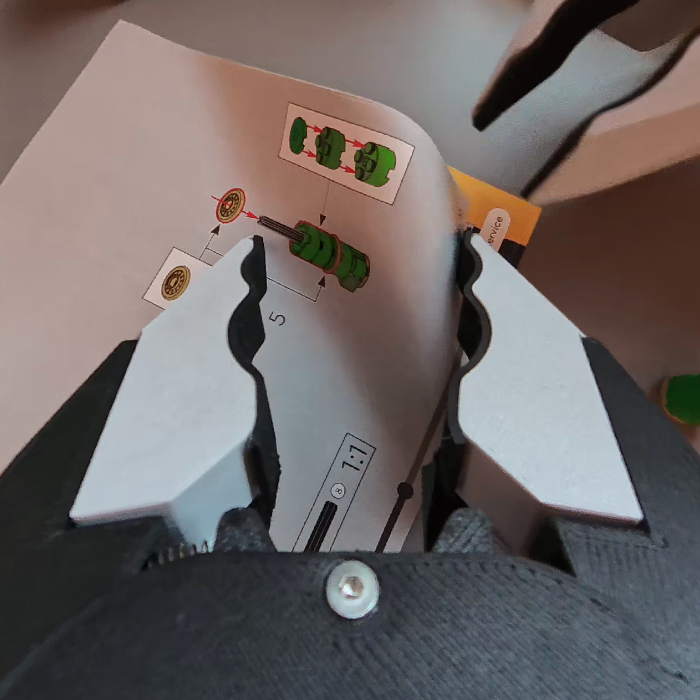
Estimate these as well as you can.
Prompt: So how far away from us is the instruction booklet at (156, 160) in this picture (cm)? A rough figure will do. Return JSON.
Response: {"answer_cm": 15}

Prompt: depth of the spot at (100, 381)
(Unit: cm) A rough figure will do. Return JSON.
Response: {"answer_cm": 9}

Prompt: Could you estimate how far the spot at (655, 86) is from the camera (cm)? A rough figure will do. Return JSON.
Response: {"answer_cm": 9}

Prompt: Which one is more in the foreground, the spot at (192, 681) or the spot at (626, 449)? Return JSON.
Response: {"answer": "spot at (192, 681)"}

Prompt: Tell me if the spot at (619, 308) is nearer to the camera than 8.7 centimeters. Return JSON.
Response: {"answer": false}

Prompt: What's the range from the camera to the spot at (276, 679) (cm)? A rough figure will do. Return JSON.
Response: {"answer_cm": 5}

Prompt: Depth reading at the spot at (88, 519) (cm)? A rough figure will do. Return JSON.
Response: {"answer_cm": 7}

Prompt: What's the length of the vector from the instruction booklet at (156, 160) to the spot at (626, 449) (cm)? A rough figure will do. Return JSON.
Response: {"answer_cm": 16}

